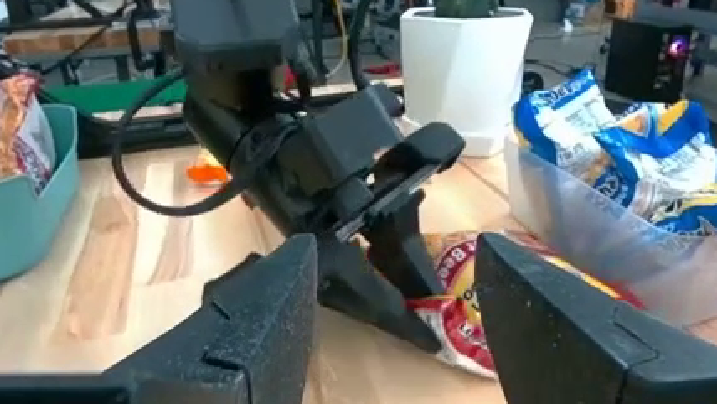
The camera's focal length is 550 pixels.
Operator: does the gripper need to shift left to line up with the white pot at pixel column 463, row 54
Return a boolean.
Robot: false
Operator: How much further along its pointing direction must the tool tip go to reach the level of the white pot (mm)? No need to be exact. Spell it out.
Robot: four hundred thirty-four millimetres
